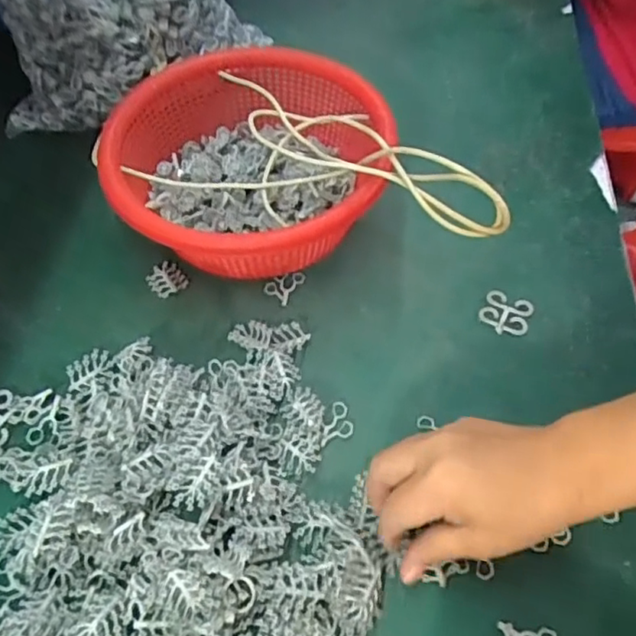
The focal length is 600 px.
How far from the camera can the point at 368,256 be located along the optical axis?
501 mm

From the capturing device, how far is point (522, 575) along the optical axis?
0.36 m

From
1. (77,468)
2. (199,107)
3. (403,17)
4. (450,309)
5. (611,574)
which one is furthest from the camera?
(403,17)

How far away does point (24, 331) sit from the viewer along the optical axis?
47.4 cm

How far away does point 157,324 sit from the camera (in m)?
0.47

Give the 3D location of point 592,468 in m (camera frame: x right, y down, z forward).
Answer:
(0.138, 0.076, 0.301)

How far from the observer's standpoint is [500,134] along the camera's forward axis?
0.56m

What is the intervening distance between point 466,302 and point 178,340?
229mm

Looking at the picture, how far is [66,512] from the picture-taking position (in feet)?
1.18

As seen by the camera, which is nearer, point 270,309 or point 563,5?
point 270,309

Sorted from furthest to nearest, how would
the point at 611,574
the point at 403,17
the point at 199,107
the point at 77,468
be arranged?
the point at 403,17
the point at 199,107
the point at 77,468
the point at 611,574

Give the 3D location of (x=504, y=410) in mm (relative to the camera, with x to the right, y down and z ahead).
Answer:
(130, 65, 419)

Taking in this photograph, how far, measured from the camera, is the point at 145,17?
1.731 ft

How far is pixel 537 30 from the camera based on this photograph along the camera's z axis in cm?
64.3

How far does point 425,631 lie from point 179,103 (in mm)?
458

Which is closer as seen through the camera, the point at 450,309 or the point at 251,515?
the point at 251,515

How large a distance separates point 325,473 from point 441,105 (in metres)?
0.37

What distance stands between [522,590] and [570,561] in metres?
0.04

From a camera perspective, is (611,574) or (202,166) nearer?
(611,574)

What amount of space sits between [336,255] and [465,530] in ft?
0.85

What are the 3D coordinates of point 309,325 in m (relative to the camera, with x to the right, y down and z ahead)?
(-0.006, 0.006, 0.471)

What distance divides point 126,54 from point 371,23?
0.927 ft

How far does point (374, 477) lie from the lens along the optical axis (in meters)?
0.35
